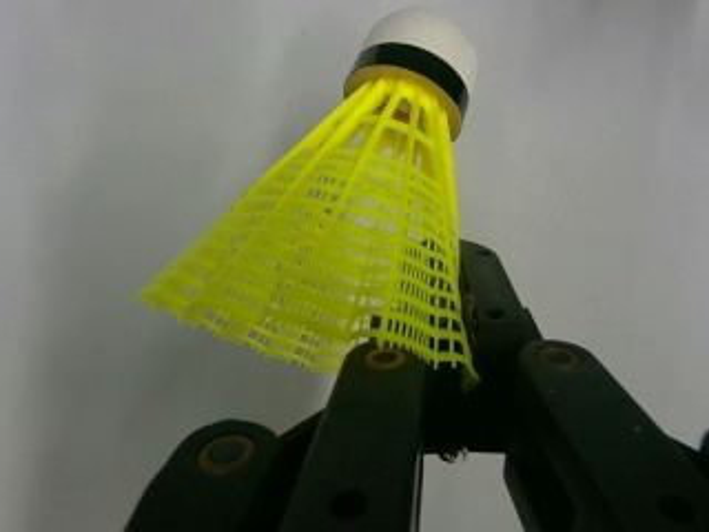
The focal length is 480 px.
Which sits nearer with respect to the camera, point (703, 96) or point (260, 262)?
point (260, 262)

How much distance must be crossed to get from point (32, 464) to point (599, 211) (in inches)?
8.48

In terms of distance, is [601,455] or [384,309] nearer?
[601,455]

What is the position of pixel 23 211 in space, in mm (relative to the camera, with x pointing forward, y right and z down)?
(164, -106, -17)

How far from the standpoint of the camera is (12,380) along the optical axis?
0.165m

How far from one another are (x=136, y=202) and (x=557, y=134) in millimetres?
151

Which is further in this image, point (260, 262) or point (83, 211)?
point (83, 211)

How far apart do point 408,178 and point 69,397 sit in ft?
0.469

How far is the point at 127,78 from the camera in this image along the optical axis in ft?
0.543

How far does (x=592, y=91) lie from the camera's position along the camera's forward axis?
0.573 feet

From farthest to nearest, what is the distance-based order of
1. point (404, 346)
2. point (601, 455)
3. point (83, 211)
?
point (83, 211), point (404, 346), point (601, 455)

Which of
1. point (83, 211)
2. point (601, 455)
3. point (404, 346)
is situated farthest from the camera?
point (83, 211)

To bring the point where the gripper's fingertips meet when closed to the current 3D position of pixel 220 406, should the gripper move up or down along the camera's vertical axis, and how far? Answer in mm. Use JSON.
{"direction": "down", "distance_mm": 41}

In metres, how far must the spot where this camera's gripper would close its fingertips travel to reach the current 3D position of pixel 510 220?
0.076

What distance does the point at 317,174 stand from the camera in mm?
85

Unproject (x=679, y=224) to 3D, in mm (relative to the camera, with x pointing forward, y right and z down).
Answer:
(177, 128, -16)

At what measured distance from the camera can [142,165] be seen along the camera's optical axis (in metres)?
0.166

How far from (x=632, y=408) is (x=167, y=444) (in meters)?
0.153

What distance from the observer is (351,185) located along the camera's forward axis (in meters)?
0.084

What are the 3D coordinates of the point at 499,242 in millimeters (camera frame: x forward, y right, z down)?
(174, 54, -9)

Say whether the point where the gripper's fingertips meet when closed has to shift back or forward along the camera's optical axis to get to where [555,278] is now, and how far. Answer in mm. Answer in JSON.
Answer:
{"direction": "forward", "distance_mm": 63}

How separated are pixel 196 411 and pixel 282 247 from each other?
0.109 m

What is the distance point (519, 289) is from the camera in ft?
0.573

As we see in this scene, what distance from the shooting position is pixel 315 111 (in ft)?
0.557

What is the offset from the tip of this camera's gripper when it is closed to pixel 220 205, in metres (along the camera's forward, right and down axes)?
(0.056, -0.065, -0.028)

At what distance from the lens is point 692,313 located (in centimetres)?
17.8

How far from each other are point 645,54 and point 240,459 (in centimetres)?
20.1
